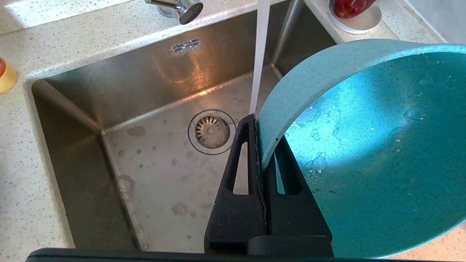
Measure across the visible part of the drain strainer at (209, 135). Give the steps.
Real span ≈ 11.1 cm
Edges: (206, 153), (215, 110)
Span in pixels = √((215 − 206)² + (153 − 110)²) = 44 px
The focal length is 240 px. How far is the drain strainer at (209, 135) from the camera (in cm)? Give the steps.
Depth = focal length × real span ÷ span in pixels = 240 × 11.1 ÷ 44 = 60.5 cm
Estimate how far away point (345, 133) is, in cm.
16.4
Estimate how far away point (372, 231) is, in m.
0.143
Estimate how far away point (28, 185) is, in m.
0.300
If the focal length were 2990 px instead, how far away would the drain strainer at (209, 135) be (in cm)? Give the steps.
Depth = focal length × real span ÷ span in pixels = 2990 × 11.1 ÷ 44 = 754.3 cm
